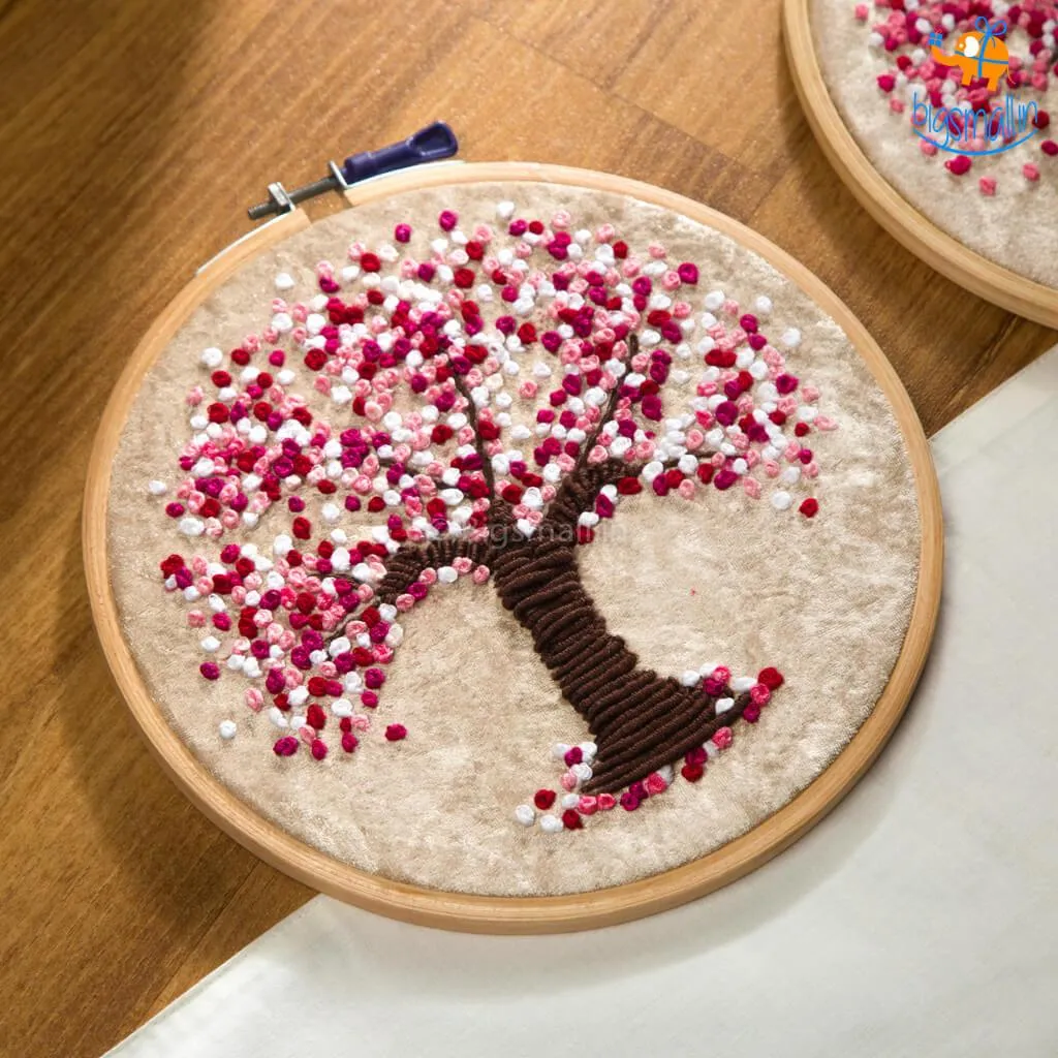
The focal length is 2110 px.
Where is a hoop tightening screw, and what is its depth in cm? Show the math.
Position in the image: (363, 168)
Edges: (247, 211), (454, 134)
Apparent size = √((454 − 247)² + (211 − 134)²) = 221 px
Real size ≈ 5.5 cm
Depth = focal length × real size ÷ apparent size = 2110 × 5.5 ÷ 221 = 52.5 cm
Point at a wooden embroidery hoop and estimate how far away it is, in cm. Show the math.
Position in the image: (490, 905)
Edges: (90, 568), (922, 663)
Apparent size = √((922 − 90)² + (663 − 568)²) = 837 px
Real size ≈ 19.0 cm
Depth = focal length × real size ÷ apparent size = 2110 × 19.0 ÷ 837 = 47.9 cm
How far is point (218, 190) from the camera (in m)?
0.54
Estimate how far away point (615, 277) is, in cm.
50.9
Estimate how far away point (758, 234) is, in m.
0.52
